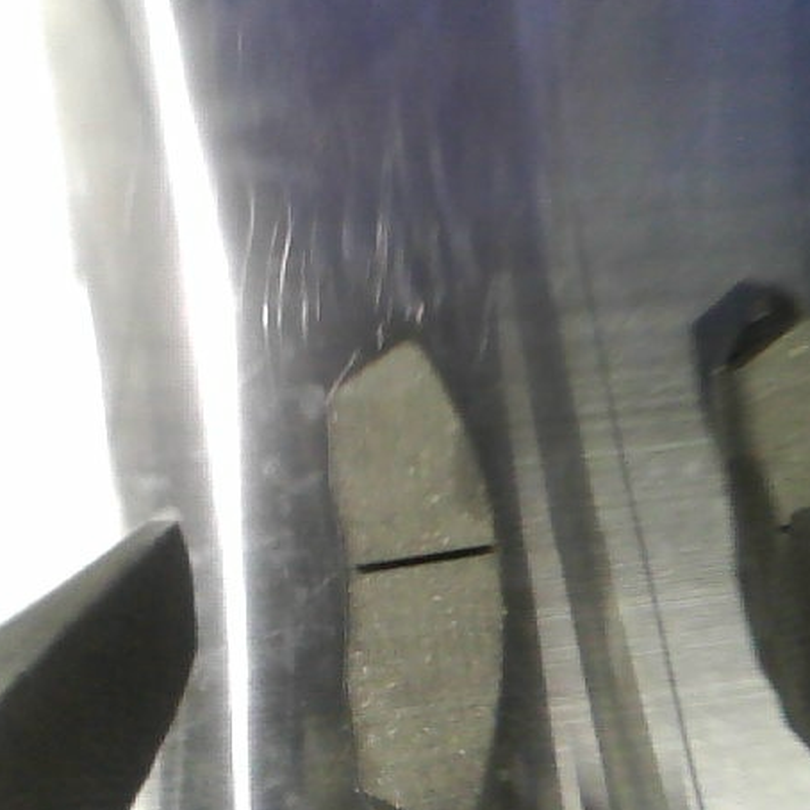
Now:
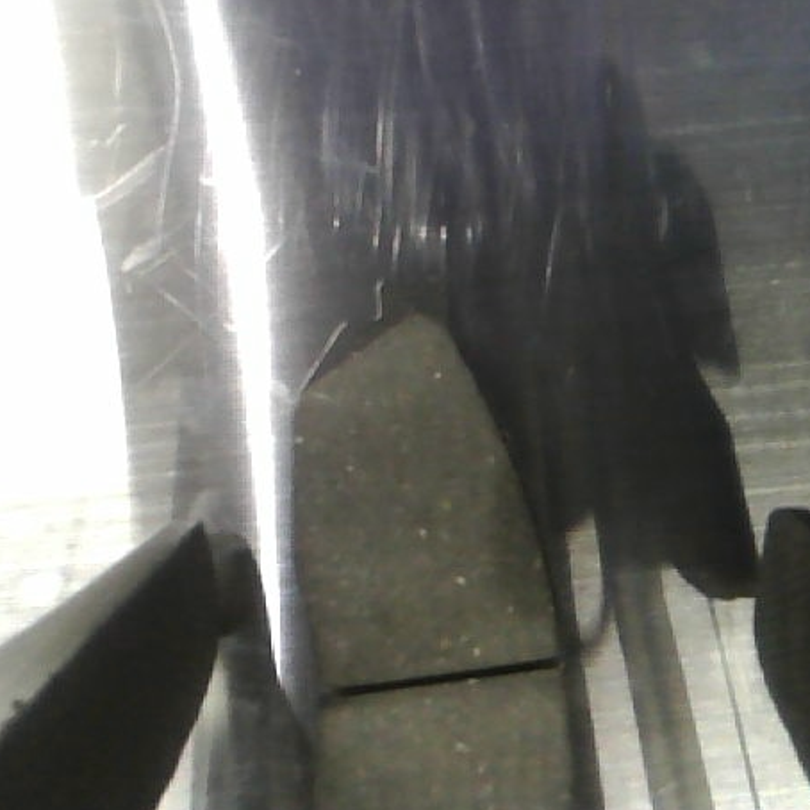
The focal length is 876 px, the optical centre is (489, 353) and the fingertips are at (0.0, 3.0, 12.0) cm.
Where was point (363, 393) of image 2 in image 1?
[372, 389]
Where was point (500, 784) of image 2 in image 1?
[460, 620]
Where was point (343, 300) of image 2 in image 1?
[358, 336]
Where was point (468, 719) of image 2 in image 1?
[441, 581]
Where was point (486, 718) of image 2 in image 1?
[451, 580]
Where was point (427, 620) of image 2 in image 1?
[415, 522]
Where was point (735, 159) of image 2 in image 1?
[600, 250]
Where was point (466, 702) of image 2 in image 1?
[439, 571]
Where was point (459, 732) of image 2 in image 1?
[435, 589]
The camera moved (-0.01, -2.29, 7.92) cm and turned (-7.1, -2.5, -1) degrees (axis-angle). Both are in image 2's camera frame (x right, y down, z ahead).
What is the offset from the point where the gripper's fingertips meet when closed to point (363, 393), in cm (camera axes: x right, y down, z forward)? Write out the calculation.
Match in image 1: (372, 389)
Lens distortion: small
With the camera's turn undone = (372, 389) rotated by (7.1, 2.5, 1) degrees = (411, 279)
Shift in y = 279 - 393 = -114 px
Pixels from centre = 279 - 353 = -74 px
Depth = (focal length * move down - pixels from centre * move ahead) / shift = (876 * (-2.29) - (-74) * 7.92) / (-114) = (-2006.04 - (-586.08)) / (-114) = -1419.96 / (-114) = 12.5 cm
Right of the camera = (x - centre x) * depth / focal length = (363 - 489) * 12.5 / 876 = -1.8 cm
Down from the camera = (y - centre y) * depth / focal length = (393 - 353) * 12.5 / 876 = 0.6 cm
From the fingertips = (right, down, depth) - fingertips = (-1.8, 0.6, 12.5) - (0.0, 3.0, 12.0) = (-1.8, -2.4, 0.5) cm
If I closed now, would that point be between the fingertips? no
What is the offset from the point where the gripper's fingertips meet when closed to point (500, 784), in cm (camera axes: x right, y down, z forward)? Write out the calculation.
Match in image 1: (460, 620)
Lens distortion: small
With the camera's turn undone = (460, 620) rotated by (7.1, 2.5, 1) degrees = (495, 505)
Shift in y = 505 - 784 = -279 px
Pixels from centre = 505 - 353 = 152 px
Depth = (focal length * move down - pixels from centre * move ahead) / shift = (876 * (-2.29) - 152 * 7.92) / (-279) = (-2006.04 - 1203.84) / (-279) = -3209.88 / (-279) = 11.5 cm
Right of the camera = (x - centre x) * depth / focal length = (500 - 489) * 11.5 / 876 = 0.1 cm
Down from the camera = (y - centre y) * depth / focal length = (784 - 353) * 11.5 / 876 = 5.7 cm
From the fingertips = (right, down, depth) - fingertips = (0.1, 5.7, 11.5) - (0.0, 3.0, 12.0) = (0.1, 2.7, -0.5) cm
If I closed now, would that point be between the fingertips? no
